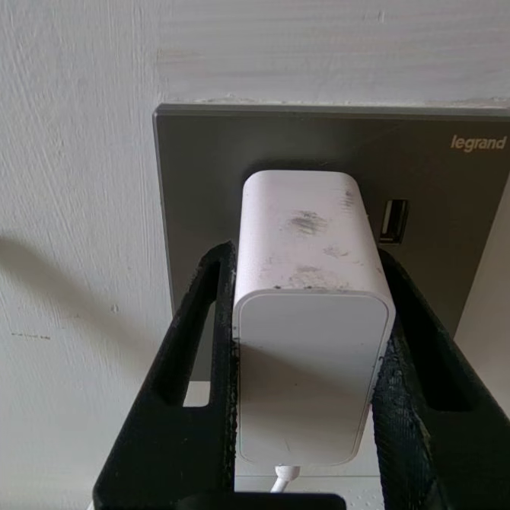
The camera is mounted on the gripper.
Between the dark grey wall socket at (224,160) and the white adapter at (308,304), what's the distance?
Looks like 4.7 cm.
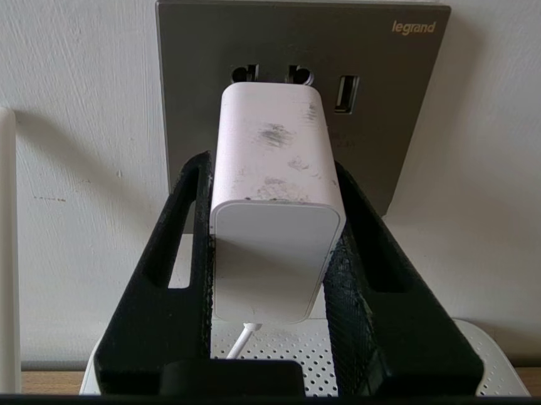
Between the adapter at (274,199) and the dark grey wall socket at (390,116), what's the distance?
Looks like 7.2 cm.
